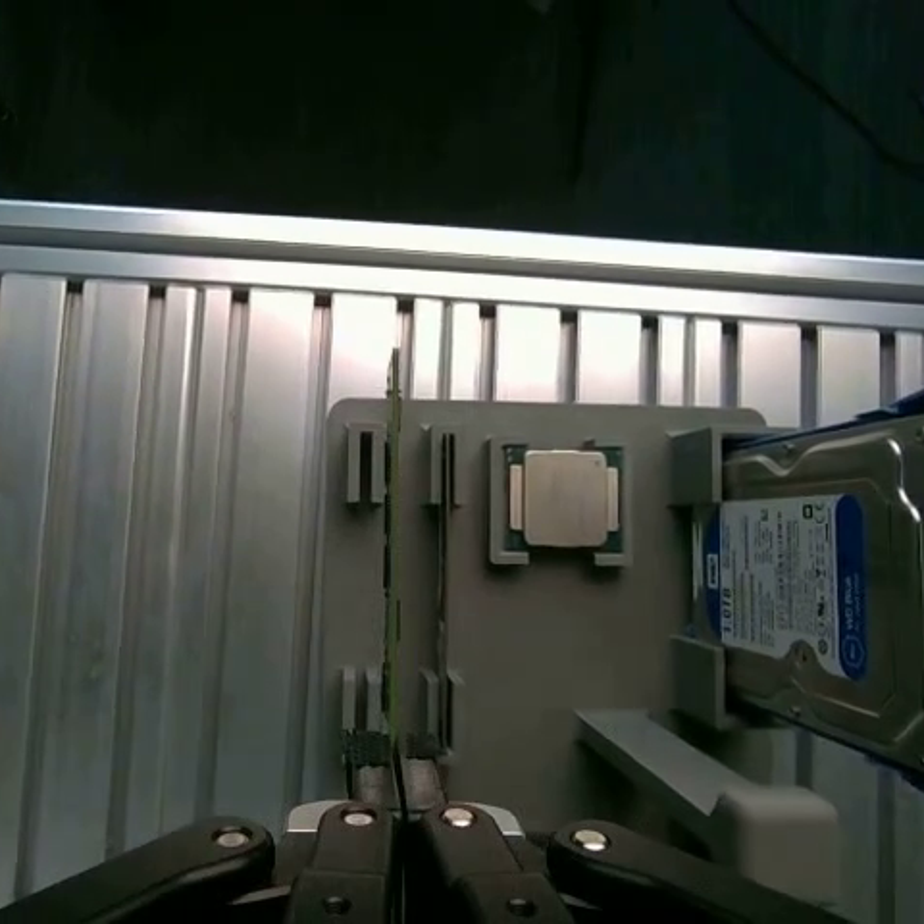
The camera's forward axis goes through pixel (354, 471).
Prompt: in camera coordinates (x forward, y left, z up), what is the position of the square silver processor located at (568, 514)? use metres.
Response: [0.337, -0.095, -0.020]

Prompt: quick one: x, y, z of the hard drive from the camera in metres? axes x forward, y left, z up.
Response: [0.245, -0.158, -0.023]

